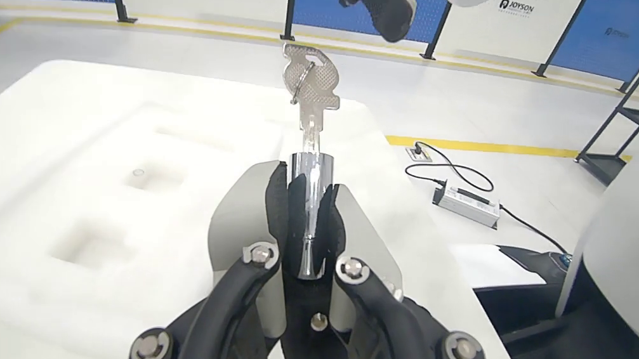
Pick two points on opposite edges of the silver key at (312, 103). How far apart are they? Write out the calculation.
Real size ≈ 4.7 cm
Edge pixels: (309, 46), (315, 152)
Size in the image = √((315 − 309)² + (152 − 46)²) = 106 px
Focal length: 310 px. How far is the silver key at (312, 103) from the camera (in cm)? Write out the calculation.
Depth = focal length × real size ÷ size in the image = 310 × 4.7 ÷ 106 = 13.7 cm
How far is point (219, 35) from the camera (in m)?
2.722
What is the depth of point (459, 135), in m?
1.967
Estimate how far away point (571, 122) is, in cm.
244.2
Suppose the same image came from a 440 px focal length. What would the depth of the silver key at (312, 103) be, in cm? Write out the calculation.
Depth = focal length × real size ÷ size in the image = 440 × 4.7 ÷ 106 = 19.5 cm
